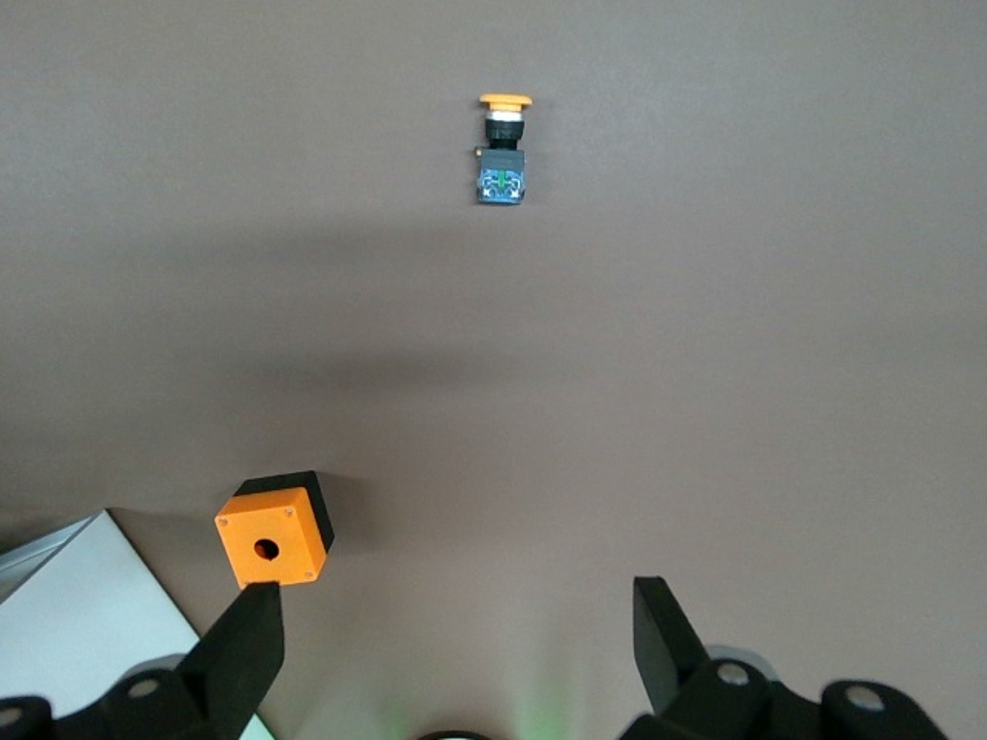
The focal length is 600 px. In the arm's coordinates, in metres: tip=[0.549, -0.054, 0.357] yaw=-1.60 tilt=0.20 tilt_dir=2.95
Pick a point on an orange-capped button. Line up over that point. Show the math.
Orange-capped button: pixel (501, 145)
Spot straight below the gripper: (493, 310)
Offset right in the image ~ 0.008 m
Offset up in the image ~ 0.130 m
Image right, in the arm's axes = (cos(yaw), sin(yaw)) = (cos(-1.60), sin(-1.60)) = (-0.029, -1.000)
Image up, in the arm's axes = (-sin(yaw), cos(yaw)) = (1.000, -0.029)
Move = offset right * image right + offset up * image up = 0.008 * (-0.029, -1.000) + 0.130 * (1.000, -0.029) = (0.130, -0.012) m
Goal = tip + move = (0.549, -0.054) + (0.130, -0.012) = (0.679, -0.066) m
Length of the move = sqrt(0.130**2 + (-0.012)**2) = 0.131 m
Lined up to begin with (within 0.02 m)? 0.131 >= 0.02, so no
